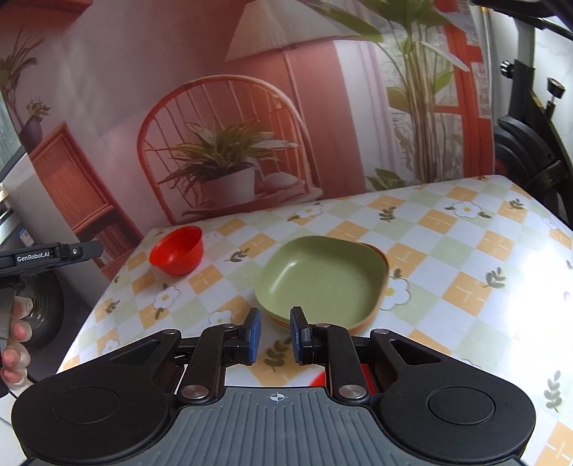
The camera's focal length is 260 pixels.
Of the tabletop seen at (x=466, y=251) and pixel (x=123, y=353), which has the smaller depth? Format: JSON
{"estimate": "pixel (x=123, y=353)"}
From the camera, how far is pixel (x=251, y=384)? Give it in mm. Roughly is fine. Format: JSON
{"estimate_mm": 287}
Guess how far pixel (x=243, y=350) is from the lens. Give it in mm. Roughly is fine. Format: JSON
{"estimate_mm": 91}
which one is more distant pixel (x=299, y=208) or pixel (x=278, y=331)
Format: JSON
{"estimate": "pixel (x=299, y=208)"}
